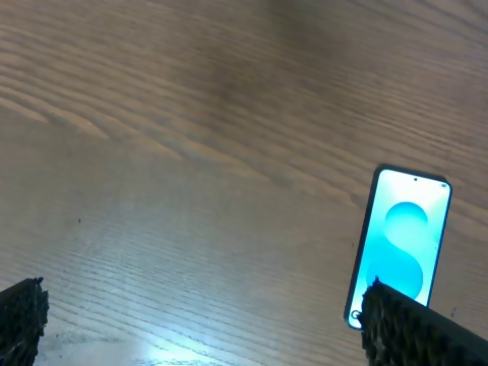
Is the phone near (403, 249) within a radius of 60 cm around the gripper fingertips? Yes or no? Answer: yes
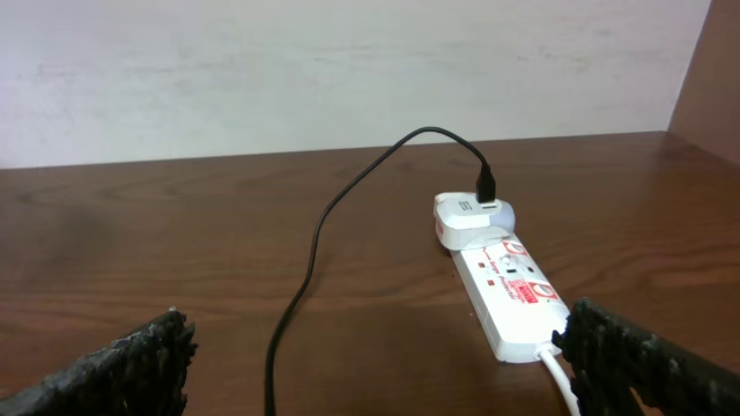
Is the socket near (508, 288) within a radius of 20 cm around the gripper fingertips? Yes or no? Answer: no
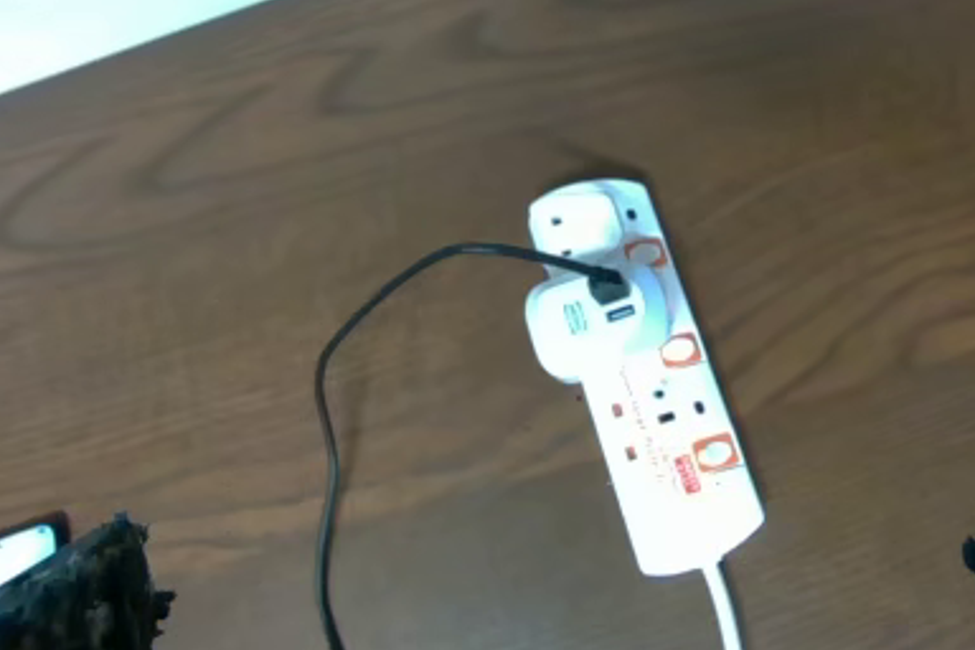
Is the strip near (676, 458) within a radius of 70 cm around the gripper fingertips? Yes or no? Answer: yes
